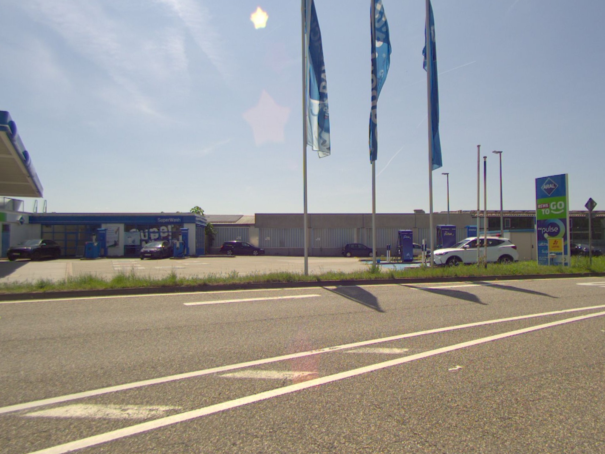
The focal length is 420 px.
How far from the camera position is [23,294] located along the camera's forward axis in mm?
8173

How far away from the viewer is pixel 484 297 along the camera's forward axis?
29.1 ft

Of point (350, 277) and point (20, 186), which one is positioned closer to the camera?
point (350, 277)

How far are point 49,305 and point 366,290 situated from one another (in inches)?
253

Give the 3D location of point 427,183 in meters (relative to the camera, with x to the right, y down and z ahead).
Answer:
(4.40, -1.48, 14.73)

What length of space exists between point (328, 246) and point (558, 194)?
31129mm

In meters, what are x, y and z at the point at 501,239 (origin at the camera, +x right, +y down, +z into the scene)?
(10.13, 0.59, 21.26)

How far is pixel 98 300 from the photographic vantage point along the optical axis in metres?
7.75

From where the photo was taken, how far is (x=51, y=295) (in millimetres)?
8229

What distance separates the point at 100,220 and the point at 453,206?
133 ft

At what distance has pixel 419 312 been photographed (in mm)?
7269

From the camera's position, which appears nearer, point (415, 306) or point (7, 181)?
point (415, 306)

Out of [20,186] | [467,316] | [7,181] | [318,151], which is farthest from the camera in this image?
[20,186]

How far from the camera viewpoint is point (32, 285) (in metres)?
8.48

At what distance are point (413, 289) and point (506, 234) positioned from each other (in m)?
18.5

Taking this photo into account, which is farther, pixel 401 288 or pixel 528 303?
pixel 401 288

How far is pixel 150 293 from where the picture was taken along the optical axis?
8.66 metres

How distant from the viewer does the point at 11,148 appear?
17993 mm

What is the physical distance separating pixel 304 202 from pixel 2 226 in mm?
32449

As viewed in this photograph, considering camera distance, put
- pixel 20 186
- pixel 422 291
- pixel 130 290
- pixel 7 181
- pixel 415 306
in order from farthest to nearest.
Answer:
pixel 20 186 → pixel 7 181 → pixel 422 291 → pixel 130 290 → pixel 415 306

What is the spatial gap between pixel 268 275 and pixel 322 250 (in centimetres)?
3649

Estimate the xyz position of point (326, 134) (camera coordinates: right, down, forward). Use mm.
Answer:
(777, -2869, 13567)

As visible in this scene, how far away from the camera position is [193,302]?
767 cm
